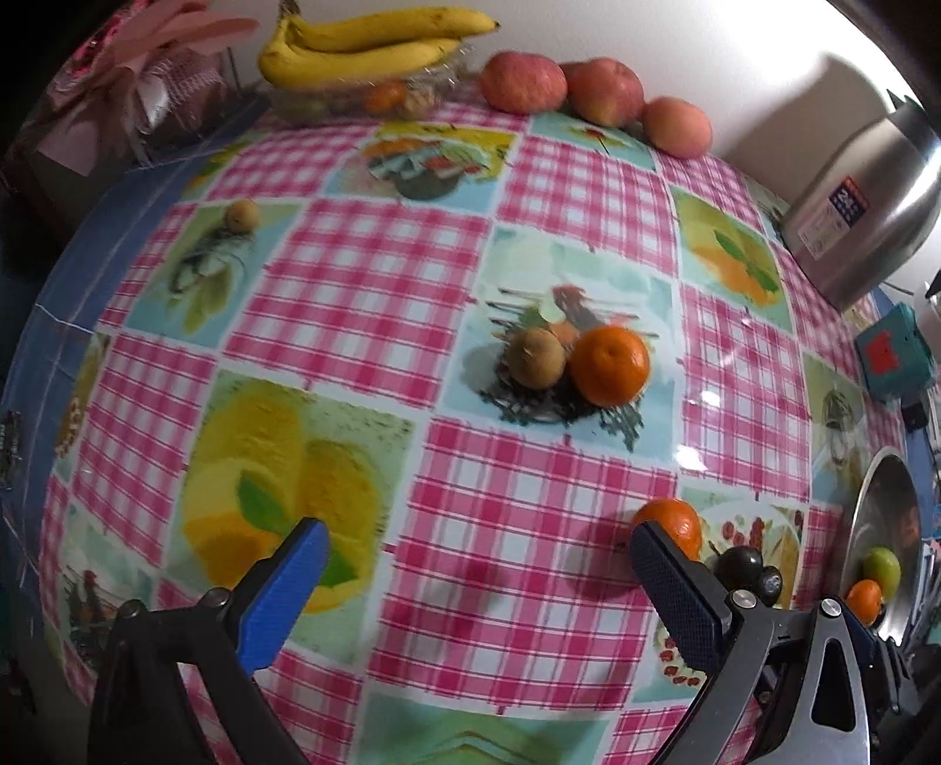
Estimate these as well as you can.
Planning a pinch grasp: is the small brown fruit at pixel [534, 352] narrower than the 10 mm finger gap? Reply YES or NO.
NO
camera to the small brown fruit at pixel [534, 352] distance pls
Use millimeters.
147 mm
how far away is the orange at pixel [609, 365] from the small brown fruit at pixel [534, 352]
Use millimeters.
32 mm
